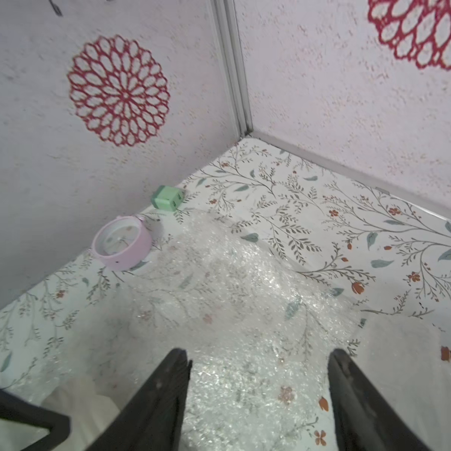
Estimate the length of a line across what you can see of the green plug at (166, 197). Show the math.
True size ~ 5.5 cm
Endpoints: (153, 195), (182, 200)
Apparent size = sqrt((182 - 153)**2 + (200 - 195)**2) = 29 px
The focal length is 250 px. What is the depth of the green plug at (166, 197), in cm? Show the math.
Depth = focal length * true size / apparent size = 250 * 5.5 / 29 = 47.4 cm
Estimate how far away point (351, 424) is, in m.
0.075
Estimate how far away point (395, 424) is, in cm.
6.1
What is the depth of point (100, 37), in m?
0.391
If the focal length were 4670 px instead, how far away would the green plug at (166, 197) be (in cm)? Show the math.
Depth = focal length * true size / apparent size = 4670 * 5.5 / 29 = 885.7 cm
